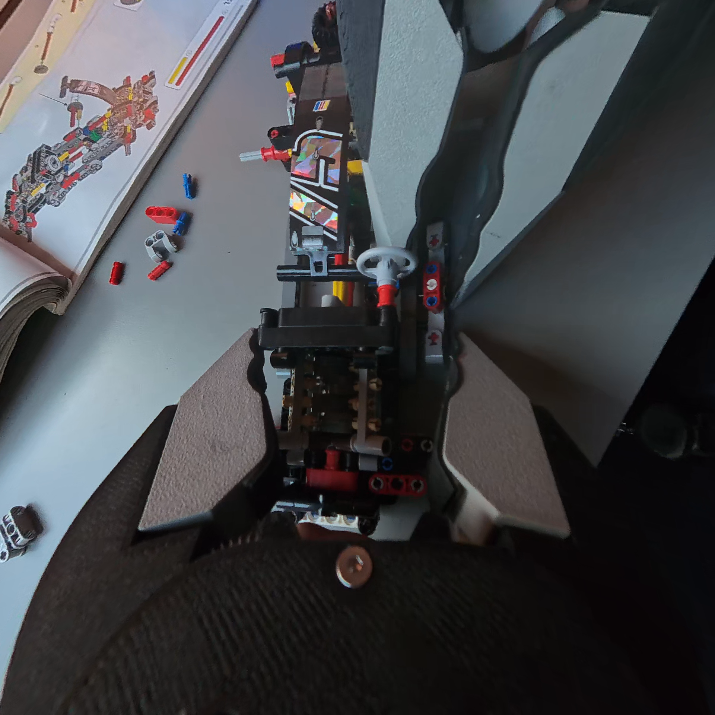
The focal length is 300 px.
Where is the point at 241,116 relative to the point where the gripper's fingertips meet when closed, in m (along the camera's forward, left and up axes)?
(0.053, 0.079, 0.150)

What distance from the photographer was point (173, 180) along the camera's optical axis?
20.8 cm

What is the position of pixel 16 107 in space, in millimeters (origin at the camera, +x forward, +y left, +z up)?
(248, 281, 207)

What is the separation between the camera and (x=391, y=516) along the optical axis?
0.14m

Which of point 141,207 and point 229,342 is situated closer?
point 229,342

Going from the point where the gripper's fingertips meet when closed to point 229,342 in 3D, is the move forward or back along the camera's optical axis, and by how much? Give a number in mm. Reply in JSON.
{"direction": "forward", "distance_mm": 25}

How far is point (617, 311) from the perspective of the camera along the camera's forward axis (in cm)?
14.1

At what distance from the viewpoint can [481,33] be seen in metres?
0.10

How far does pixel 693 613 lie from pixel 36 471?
36.8cm

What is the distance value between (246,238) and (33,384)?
0.17 m

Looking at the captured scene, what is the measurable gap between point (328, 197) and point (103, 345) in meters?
0.18

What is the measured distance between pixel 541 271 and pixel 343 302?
101 mm

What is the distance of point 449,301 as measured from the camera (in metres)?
0.15

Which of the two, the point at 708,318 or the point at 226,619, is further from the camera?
the point at 708,318

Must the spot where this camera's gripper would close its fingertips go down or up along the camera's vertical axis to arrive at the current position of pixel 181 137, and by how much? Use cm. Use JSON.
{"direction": "up", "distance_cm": 14.1}

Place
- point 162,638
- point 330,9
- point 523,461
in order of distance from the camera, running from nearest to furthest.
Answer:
point 162,638 → point 523,461 → point 330,9

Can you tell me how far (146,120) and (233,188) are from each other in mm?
95

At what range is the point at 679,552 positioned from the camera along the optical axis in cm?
15.0

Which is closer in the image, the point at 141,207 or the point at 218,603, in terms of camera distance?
the point at 218,603

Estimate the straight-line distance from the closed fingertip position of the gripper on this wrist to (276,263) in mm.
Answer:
70

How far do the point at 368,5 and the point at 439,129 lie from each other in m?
0.04

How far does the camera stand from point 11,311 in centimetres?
18.2

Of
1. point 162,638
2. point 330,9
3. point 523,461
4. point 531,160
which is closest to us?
point 162,638

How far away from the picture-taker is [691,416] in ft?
0.49

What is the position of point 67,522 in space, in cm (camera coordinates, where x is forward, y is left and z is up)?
(17.6, 17.1, -9.7)

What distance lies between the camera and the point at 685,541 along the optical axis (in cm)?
14.9

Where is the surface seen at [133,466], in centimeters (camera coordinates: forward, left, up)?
(7.0, 5.3, -2.6)
